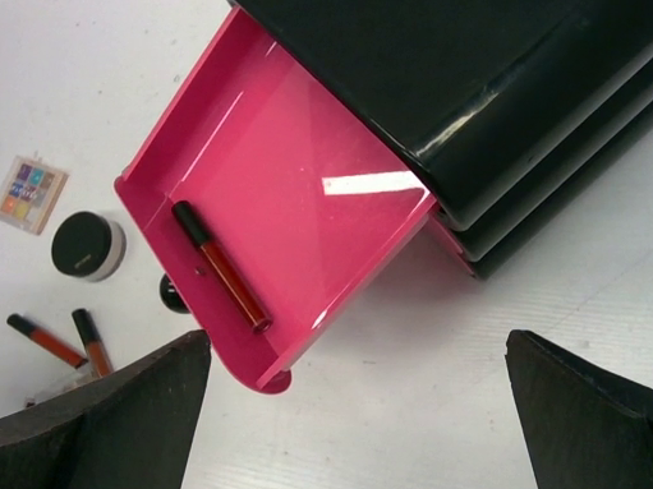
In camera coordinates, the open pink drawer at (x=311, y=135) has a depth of 29.4 cm.
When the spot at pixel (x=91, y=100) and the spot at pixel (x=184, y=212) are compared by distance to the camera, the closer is the spot at pixel (x=184, y=212).
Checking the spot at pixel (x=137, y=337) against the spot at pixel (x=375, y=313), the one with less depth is the spot at pixel (x=375, y=313).
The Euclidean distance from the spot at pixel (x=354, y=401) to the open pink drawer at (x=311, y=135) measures 19.5 cm.
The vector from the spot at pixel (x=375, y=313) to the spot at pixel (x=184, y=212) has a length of 15.5 cm.
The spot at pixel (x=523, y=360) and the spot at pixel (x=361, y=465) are 25.7 cm apart.
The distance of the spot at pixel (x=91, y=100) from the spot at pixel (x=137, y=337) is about 27.4 cm.
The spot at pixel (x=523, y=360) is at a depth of 13.0 cm.
